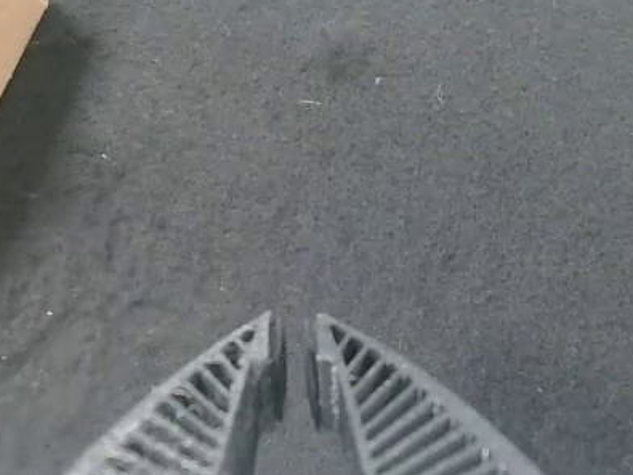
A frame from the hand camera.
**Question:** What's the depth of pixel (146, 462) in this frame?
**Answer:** 97 mm

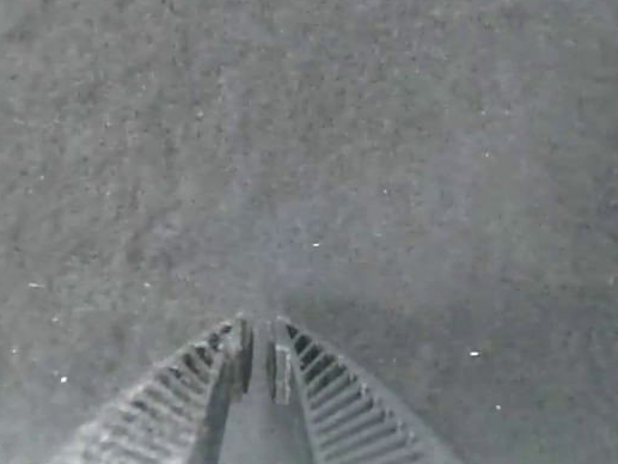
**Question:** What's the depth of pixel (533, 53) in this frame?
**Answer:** 160 mm

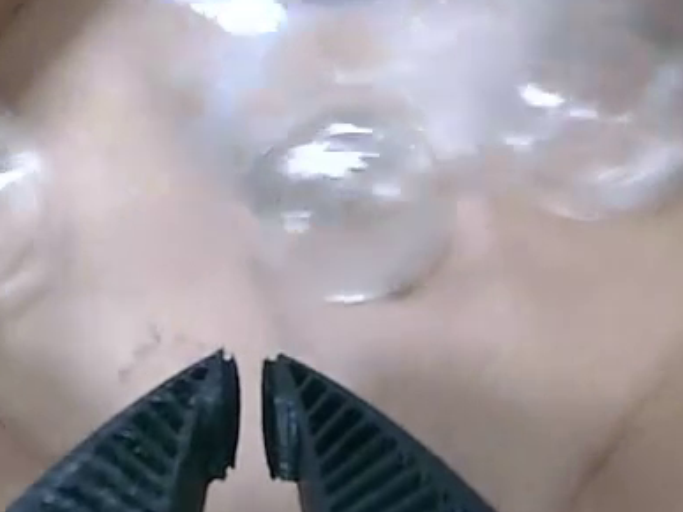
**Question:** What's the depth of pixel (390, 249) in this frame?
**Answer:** 159 mm

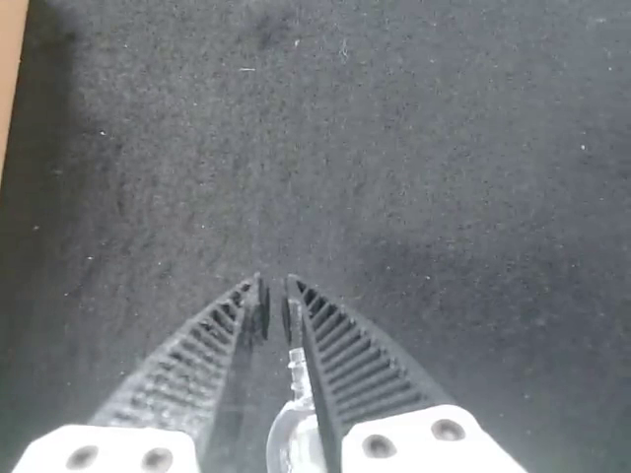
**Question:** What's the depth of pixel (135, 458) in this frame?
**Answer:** 72 mm

